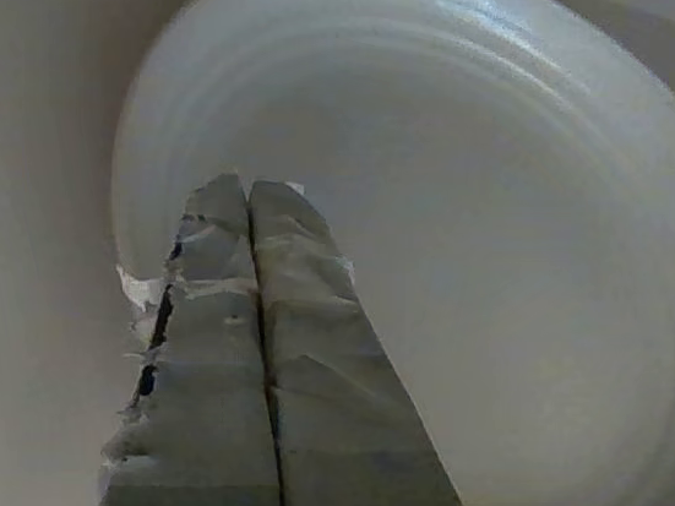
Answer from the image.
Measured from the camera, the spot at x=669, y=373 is 0.240 m away.
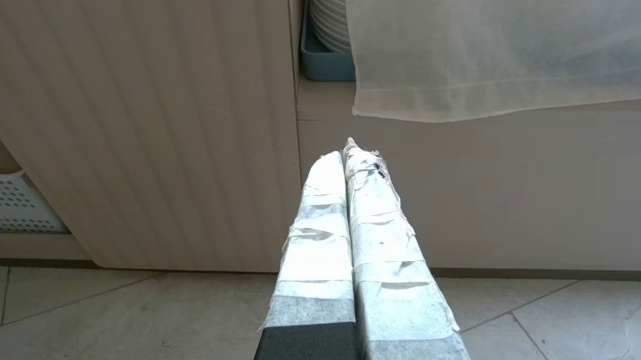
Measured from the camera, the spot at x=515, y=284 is 0.773 m away.
